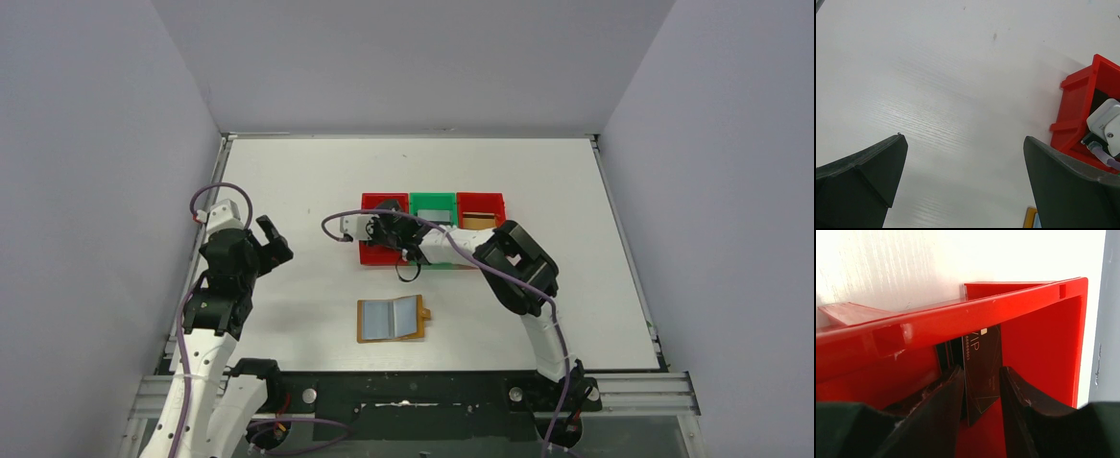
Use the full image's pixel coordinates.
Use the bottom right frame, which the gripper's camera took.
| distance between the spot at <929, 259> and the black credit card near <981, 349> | 7.2 cm |
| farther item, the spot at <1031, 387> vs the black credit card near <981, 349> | The black credit card near <981, 349> |
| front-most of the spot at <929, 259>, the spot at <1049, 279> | The spot at <929, 259> |
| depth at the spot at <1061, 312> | 12.7 cm |
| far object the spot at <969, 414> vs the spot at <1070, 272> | The spot at <1070, 272> |
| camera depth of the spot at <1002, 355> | 17.8 cm |
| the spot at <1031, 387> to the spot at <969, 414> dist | 7.7 cm |
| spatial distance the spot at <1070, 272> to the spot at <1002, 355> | 16.8 cm |
